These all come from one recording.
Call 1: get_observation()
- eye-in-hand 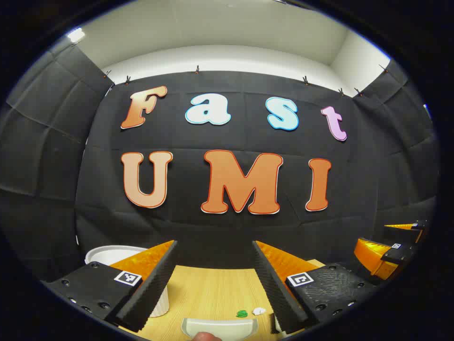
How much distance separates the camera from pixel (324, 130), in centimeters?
Its depth is about 75.0 cm.
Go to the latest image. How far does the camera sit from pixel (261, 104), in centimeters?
76.7 cm.
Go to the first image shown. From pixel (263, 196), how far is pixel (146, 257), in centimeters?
Just about 59.5 cm.
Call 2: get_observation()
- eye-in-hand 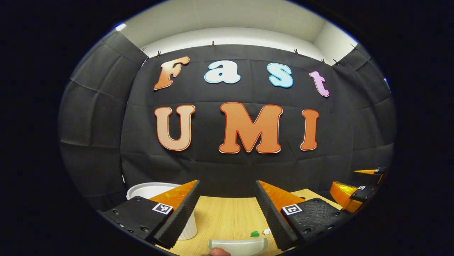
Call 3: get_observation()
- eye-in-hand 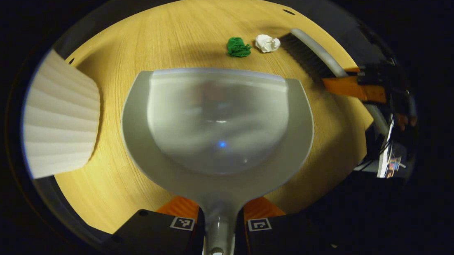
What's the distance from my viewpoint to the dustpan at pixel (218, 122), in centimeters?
Approximately 16.3 cm.
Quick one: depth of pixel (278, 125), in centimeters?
Approximately 16.3 cm.
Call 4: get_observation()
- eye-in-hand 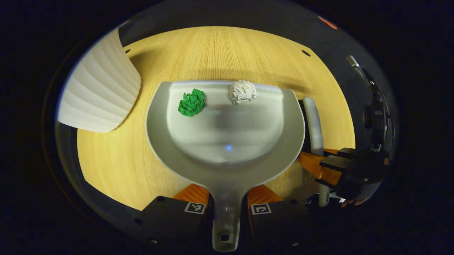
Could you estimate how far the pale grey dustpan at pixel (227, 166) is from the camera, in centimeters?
Approximately 14.3 cm.
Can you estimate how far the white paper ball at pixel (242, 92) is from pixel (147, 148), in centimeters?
About 18.9 cm, straight-line.
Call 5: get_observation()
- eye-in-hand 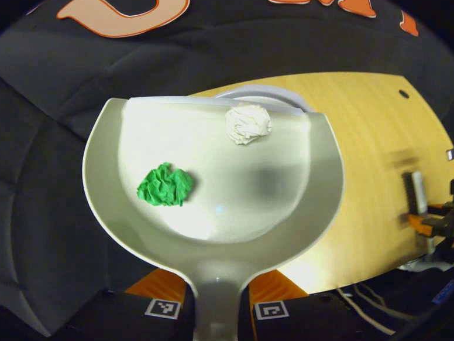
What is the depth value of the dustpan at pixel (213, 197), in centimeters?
That's 15.1 cm.
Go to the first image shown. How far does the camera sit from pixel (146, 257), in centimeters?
Looks like 9.5 cm.
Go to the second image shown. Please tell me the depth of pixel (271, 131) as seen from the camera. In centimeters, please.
59.2 cm.
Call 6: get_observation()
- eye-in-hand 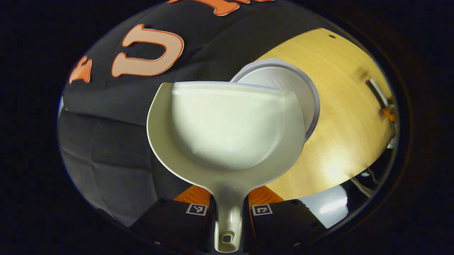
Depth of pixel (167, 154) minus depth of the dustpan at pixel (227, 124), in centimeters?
My estimate is -3.1 cm.
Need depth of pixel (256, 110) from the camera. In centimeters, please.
Depth: 15.0 cm.
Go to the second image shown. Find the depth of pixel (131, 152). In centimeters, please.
It's about 55.1 cm away.
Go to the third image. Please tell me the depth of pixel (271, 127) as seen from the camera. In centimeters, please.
16.3 cm.
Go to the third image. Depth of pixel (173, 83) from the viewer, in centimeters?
Its depth is about 15.1 cm.
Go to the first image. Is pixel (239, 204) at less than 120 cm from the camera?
yes
